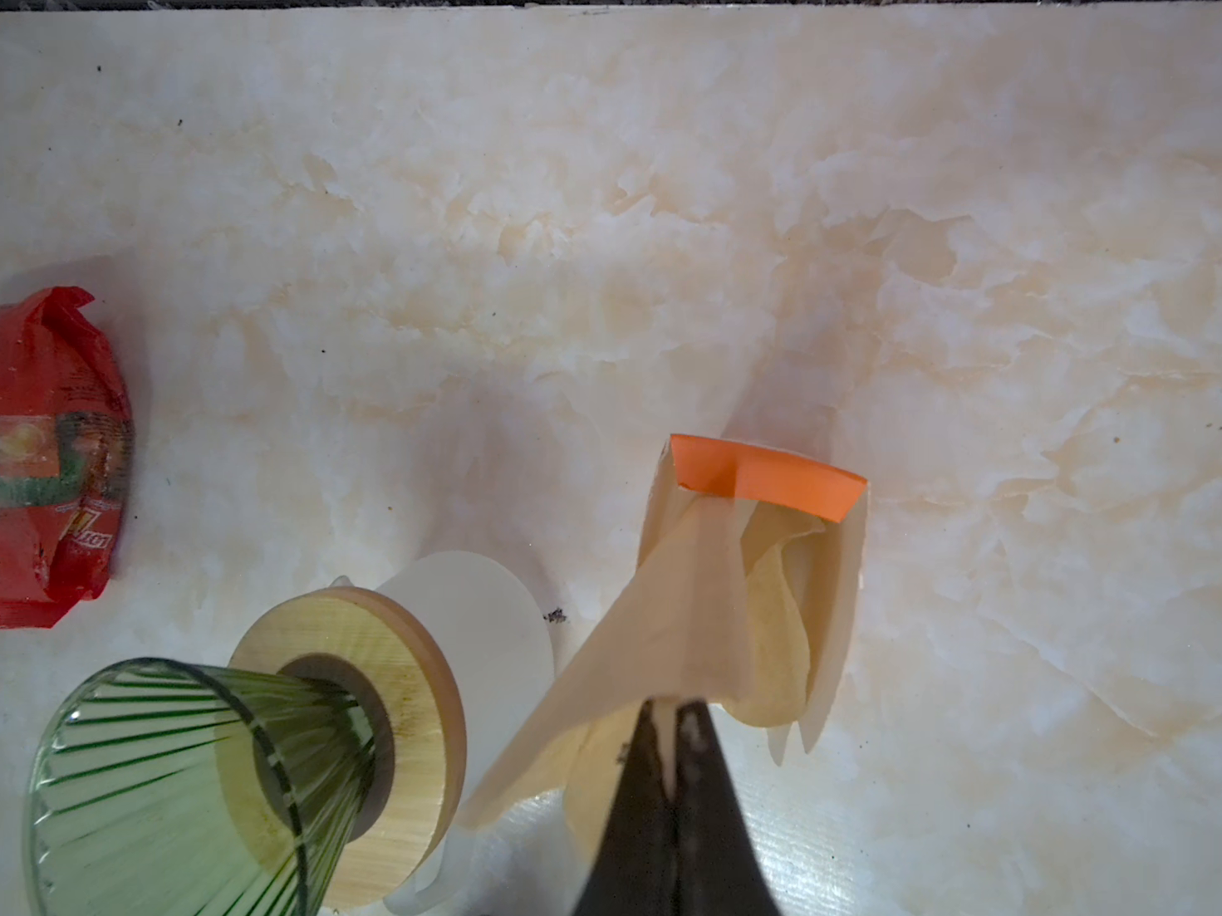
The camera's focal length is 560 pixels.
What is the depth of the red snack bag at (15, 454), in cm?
30.5
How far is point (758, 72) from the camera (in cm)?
26.5
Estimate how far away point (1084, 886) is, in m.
0.22
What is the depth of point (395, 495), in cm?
30.7
